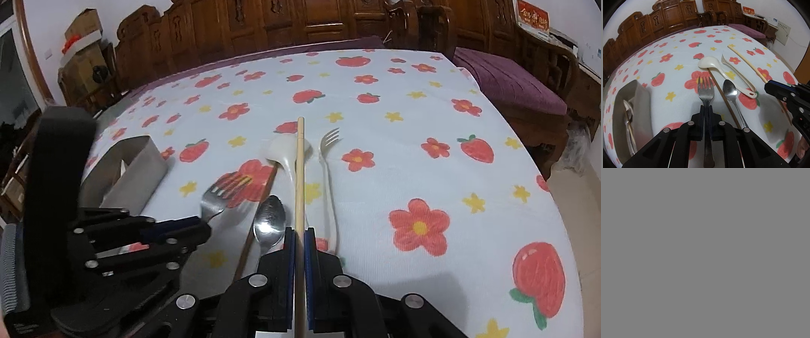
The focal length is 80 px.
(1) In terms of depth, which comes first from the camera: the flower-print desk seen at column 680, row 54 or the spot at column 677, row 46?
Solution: flower-print desk seen at column 680, row 54
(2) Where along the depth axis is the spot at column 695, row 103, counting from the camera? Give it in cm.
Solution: 15
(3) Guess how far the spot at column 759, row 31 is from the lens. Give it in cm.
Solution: 76
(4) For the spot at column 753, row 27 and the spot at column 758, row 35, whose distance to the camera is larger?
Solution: spot at column 753, row 27
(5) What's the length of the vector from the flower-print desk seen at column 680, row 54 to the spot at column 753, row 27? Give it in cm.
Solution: 129
